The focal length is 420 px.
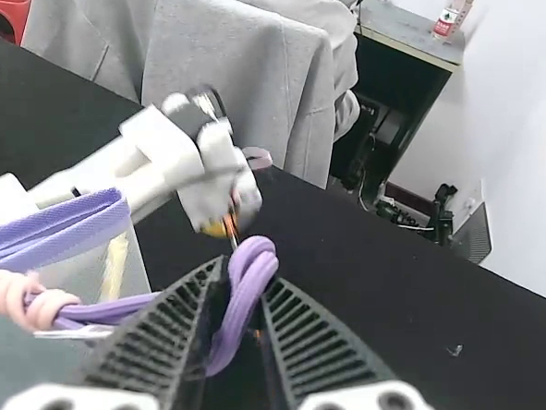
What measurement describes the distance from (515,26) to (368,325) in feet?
5.28

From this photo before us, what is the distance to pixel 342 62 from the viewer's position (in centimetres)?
76.5

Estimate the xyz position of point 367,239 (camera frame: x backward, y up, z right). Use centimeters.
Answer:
(-56.3, -4.7, 12.7)

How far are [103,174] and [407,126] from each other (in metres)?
1.88

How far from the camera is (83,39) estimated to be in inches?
27.39

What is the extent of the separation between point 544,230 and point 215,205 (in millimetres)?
1050

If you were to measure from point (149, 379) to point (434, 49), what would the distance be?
1.81m

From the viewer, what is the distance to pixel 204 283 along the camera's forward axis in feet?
0.39

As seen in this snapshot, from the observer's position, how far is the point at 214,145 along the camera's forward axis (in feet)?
1.06

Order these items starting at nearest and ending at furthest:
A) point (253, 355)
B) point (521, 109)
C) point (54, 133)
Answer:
point (253, 355) → point (54, 133) → point (521, 109)

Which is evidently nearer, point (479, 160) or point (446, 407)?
point (446, 407)

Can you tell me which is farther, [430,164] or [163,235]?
[430,164]

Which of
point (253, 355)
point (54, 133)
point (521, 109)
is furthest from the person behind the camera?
point (521, 109)

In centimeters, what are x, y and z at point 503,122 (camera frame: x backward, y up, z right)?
(-169.8, 33.6, 93.2)

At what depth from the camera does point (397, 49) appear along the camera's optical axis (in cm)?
163.2

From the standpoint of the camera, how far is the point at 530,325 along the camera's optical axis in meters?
0.52

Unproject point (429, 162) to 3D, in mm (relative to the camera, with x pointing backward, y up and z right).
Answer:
(-2017, 203, 753)

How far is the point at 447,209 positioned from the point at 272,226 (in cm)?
167.4

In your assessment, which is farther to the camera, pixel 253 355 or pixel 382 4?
pixel 382 4

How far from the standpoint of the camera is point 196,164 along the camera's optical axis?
1.052 feet

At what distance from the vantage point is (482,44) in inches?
67.30

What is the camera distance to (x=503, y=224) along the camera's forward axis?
134.6 cm

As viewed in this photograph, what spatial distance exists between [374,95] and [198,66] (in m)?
1.47
